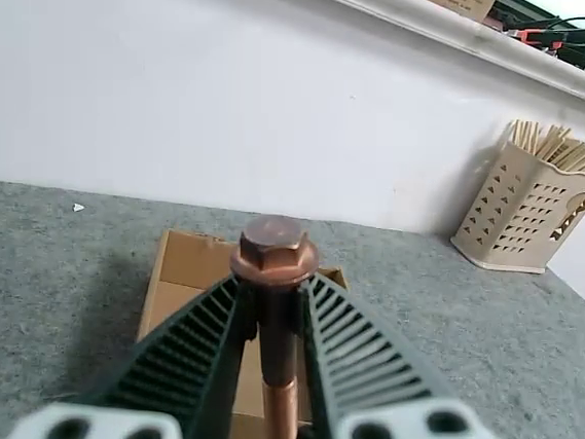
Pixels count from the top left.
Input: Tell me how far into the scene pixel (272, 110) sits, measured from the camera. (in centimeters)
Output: 52.4 cm
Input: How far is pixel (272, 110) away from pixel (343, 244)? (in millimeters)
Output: 192 mm
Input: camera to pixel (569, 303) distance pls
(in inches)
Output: 27.8 in
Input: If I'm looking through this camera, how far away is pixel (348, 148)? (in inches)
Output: 23.1 in
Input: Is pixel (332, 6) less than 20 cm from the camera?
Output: no
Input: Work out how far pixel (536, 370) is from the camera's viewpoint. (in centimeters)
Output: 50.3 cm
